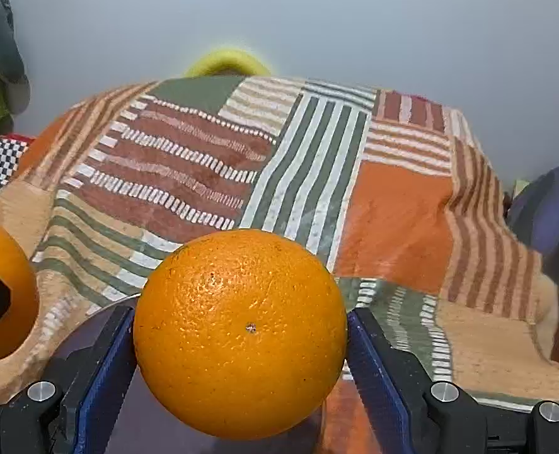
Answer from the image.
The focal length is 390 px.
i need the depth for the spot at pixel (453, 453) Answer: The camera is 0.058 m from the spot at pixel (453, 453).
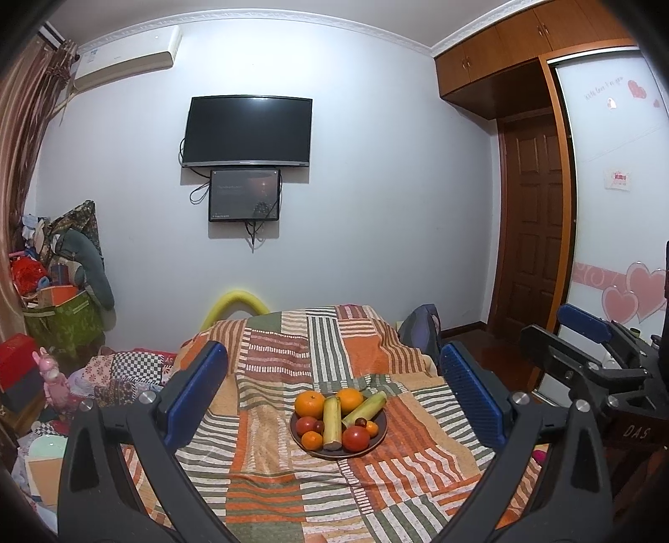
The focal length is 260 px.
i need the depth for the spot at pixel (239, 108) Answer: The camera is 1.157 m from the spot at pixel (239, 108).
